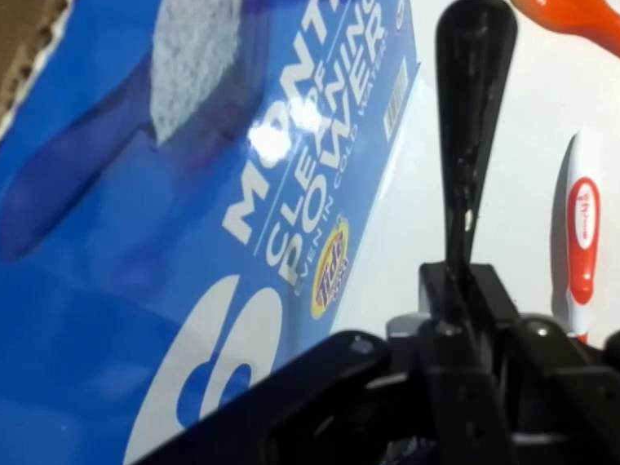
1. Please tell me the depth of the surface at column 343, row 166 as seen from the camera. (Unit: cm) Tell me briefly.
Estimated at 25.9 cm.
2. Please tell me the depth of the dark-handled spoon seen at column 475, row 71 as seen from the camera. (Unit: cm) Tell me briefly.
Estimated at 14.5 cm.
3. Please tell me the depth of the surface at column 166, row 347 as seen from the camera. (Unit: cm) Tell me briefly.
Estimated at 15.9 cm.
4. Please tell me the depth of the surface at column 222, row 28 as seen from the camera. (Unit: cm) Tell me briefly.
Estimated at 14.4 cm.
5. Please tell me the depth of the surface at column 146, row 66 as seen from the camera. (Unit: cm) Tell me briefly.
Estimated at 12.1 cm.
